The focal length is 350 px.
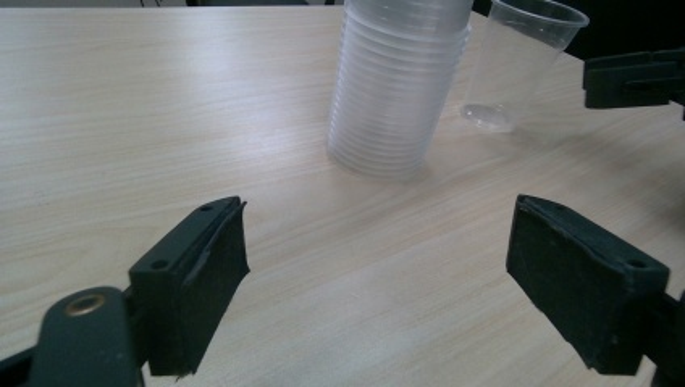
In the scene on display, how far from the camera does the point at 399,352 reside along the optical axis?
0.146 metres

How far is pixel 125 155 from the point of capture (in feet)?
0.693

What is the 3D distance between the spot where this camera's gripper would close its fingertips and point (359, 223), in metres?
0.085

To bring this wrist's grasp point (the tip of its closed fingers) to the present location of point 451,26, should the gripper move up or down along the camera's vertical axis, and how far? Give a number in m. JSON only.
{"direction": "up", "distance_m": 0.090}

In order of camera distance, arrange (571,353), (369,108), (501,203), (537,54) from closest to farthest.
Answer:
(571,353) → (369,108) → (501,203) → (537,54)

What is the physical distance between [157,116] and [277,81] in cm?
10.7

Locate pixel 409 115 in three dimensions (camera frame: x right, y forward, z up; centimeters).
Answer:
(3.9, 19.8, 4.4)

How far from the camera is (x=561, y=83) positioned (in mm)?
408

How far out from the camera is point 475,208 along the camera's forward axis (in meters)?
0.221

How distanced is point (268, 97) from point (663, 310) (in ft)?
0.893

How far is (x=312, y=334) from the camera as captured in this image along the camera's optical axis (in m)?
0.146

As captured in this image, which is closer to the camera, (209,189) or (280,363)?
(280,363)

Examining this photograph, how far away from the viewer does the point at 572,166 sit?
275 mm

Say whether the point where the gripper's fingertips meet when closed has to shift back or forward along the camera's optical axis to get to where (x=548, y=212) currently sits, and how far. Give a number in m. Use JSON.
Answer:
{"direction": "back", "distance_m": 0.028}

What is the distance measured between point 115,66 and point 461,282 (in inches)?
12.29

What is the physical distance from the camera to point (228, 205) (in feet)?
0.295

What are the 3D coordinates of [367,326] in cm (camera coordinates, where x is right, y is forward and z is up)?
(1.2, 15.3, -5.9)

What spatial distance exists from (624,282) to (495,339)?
0.108 meters

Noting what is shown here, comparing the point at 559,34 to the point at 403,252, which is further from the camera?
the point at 559,34

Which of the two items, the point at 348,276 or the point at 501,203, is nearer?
the point at 348,276

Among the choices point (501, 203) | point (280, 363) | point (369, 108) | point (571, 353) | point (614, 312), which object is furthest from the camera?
point (501, 203)

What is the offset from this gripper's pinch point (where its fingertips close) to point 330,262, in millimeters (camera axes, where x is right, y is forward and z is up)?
(-16, 62, -28)

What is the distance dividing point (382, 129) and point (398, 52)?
0.147ft

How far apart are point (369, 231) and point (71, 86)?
0.247 m

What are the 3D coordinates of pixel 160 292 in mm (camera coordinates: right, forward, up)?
(-33, 63, -18)

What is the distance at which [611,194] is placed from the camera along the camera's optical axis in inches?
9.99

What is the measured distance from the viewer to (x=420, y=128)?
208mm
